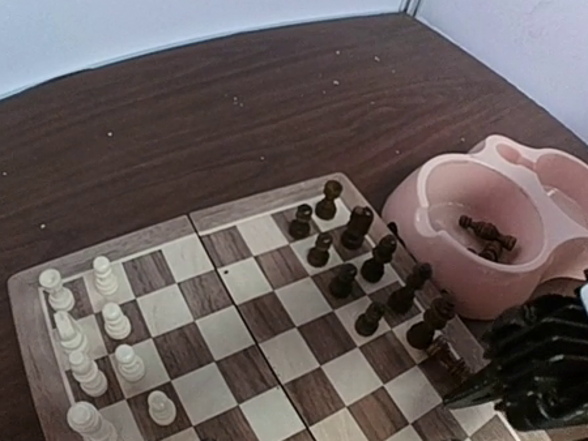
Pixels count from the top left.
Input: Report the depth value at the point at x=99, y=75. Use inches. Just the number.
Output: 18.5
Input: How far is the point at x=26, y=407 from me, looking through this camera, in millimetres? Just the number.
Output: 232
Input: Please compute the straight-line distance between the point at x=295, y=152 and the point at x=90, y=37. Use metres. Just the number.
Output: 0.304
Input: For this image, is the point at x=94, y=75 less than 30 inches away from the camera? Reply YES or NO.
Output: YES
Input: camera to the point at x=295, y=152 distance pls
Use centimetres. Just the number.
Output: 43.2
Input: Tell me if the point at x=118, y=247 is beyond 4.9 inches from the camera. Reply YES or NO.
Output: YES
